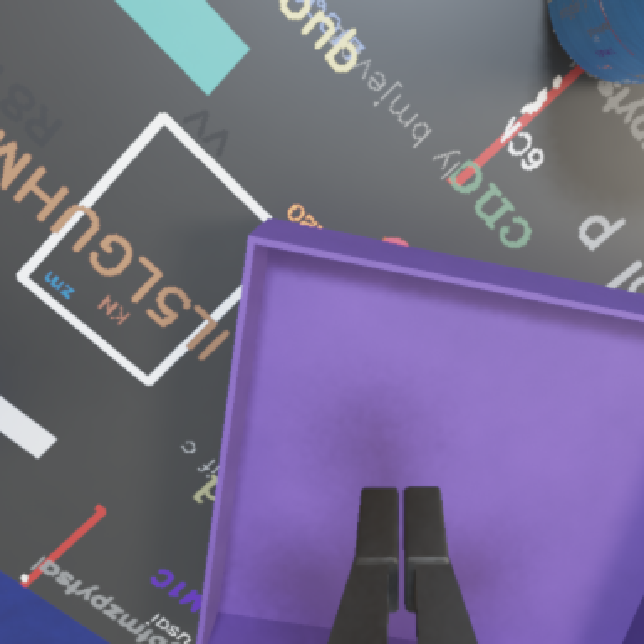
the tray at column 495, row 413 left/right from fingers (cm): right by 4.9
gripper advance to level with the tray at column 495, row 413 (cm): 14.8
pixel column 606, row 604 lateral side relative to the gripper: right
gripper-frame vertical shift to pixel column 406, row 101 (cm): up by 9.5
pixel column 406, row 101 depth (cm): 25.0
pixel column 606, row 604 forward offset from the jaw tips along the approach axis (cm): 15.1
